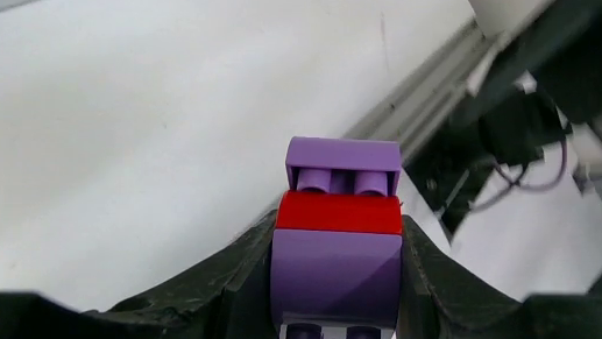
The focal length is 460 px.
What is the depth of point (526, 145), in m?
0.494
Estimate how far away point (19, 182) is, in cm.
30.2
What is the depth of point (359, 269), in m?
0.112
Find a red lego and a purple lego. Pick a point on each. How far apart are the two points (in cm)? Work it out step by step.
Red lego: pixel (304, 210), depth ≈ 11.8 cm
Purple lego: pixel (372, 161), depth ≈ 12.8 cm
Gap in the image plane ≈ 2.2 cm
Depth gap = 12.8 − 11.8 = 1.0 cm
Distance = √(gap in the image plane² + depth gap²) = √(2.2² + 1.0²) = 2.4 cm
